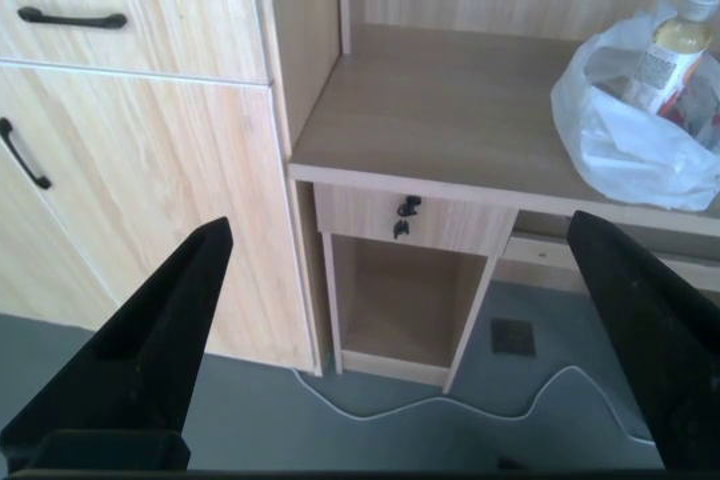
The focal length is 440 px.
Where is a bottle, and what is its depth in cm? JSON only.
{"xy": [682, 40], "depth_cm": 54.0}
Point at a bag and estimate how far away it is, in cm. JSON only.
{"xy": [643, 162], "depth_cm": 48.6}
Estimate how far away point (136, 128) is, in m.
0.575
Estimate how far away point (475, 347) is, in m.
1.124
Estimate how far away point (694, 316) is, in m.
0.088
